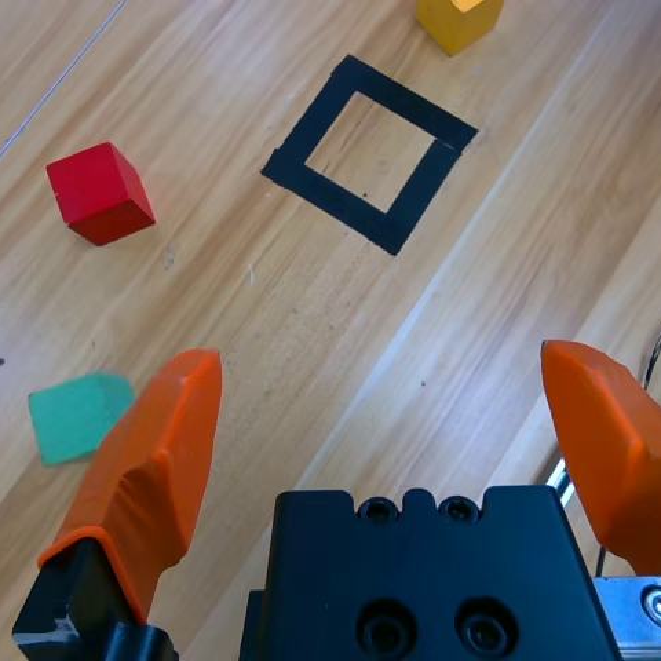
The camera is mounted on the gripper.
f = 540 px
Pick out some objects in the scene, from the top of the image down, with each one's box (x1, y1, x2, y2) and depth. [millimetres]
- black square tape outline: [262, 55, 478, 255], 349 mm
- red cube: [47, 142, 156, 245], 305 mm
- green cube: [29, 373, 135, 465], 285 mm

